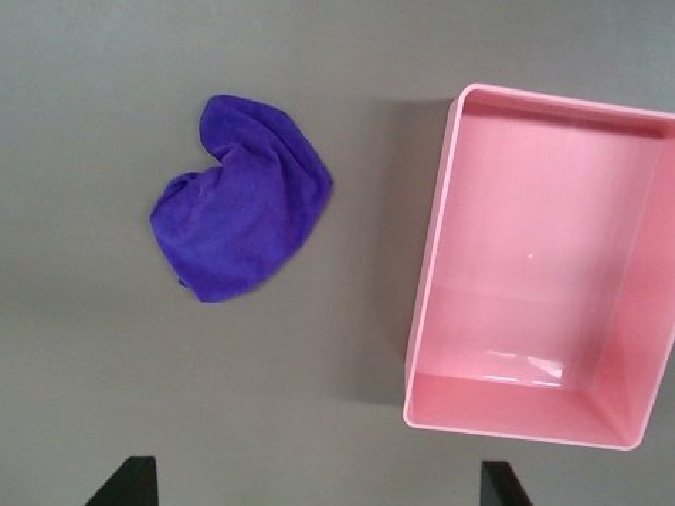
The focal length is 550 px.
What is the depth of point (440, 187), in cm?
49.8
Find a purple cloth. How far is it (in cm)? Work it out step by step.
Position in the image: (230, 223)
Opposite edges: (194, 293), (286, 115)
Size in the image = sqrt((286 - 194)^2 + (293 - 115)^2) = 200 px
Physical size ≈ 20.9 cm
Depth = focal length * physical size / size in the image = 550 * 20.9 / 200 = 57.5 cm
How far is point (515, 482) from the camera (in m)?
0.134
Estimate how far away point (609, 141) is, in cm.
55.5
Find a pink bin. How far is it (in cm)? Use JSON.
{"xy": [576, 206], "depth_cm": 57.2}
